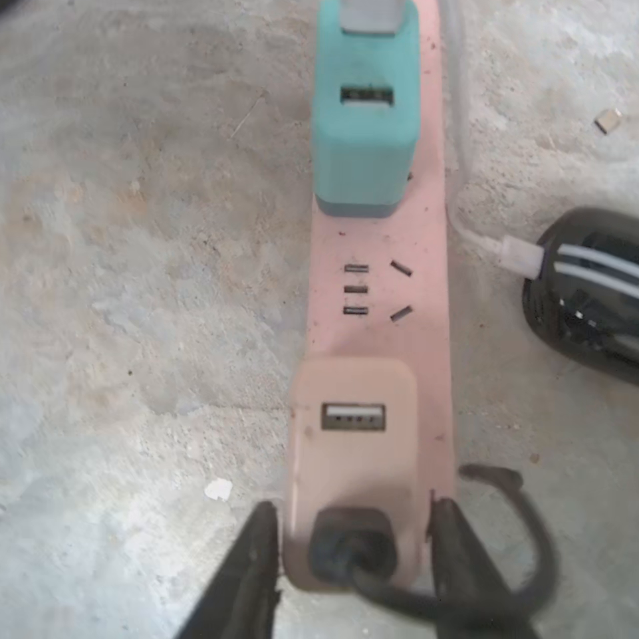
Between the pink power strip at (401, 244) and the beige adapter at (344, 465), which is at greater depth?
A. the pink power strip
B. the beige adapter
A
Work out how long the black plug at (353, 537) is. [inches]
0.6in
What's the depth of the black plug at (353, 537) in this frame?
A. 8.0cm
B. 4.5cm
A
